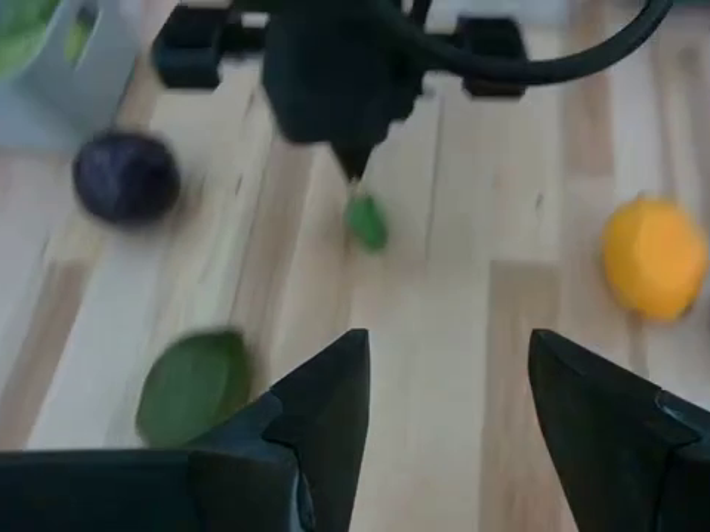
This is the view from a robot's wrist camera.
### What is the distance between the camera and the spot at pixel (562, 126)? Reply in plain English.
Roughly 0.350 metres from the viewpoint.

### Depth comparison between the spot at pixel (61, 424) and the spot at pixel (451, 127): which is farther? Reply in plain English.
The spot at pixel (451, 127) sits farther back.

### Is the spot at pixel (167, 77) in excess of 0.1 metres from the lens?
yep

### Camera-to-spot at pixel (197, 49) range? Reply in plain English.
The spot at pixel (197, 49) sits about 0.230 metres away.

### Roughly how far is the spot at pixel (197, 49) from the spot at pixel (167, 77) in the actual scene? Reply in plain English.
About 0.021 metres apart.

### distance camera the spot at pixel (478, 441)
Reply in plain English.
Maybe 0.271 metres.

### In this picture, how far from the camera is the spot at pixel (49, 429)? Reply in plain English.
Around 0.299 metres.

